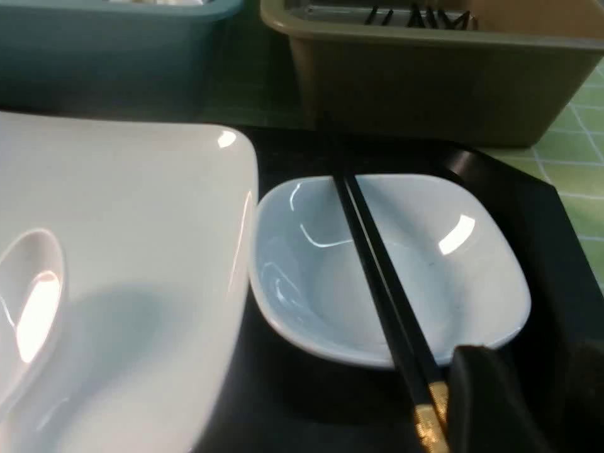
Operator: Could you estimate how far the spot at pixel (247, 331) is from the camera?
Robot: 269 mm.
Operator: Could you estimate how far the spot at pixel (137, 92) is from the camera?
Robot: 387 mm.
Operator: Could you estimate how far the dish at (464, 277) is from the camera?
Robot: 283 mm.
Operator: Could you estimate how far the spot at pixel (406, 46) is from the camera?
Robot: 327 mm.
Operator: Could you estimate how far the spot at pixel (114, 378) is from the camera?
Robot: 246 mm.
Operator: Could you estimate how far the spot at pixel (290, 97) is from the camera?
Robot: 445 mm.
